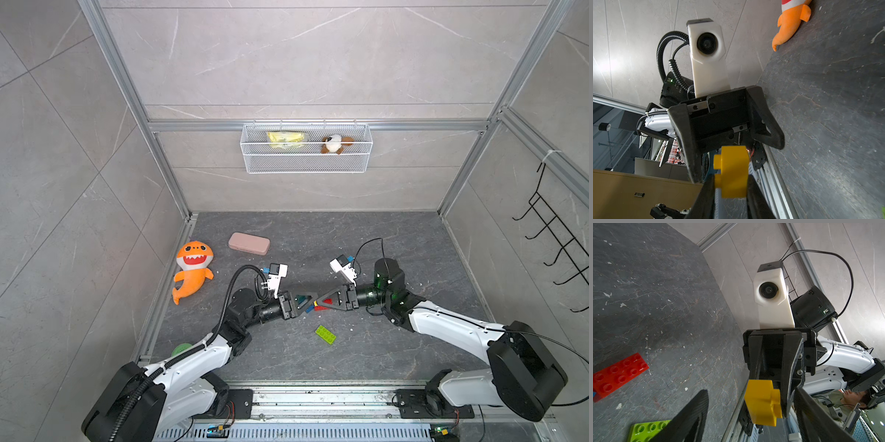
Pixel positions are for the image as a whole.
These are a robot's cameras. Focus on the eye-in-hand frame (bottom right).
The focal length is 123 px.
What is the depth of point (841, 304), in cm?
62.8
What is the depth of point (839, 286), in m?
0.620
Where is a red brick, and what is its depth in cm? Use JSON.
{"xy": [616, 372], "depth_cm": 17.5}
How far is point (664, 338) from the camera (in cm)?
28.2
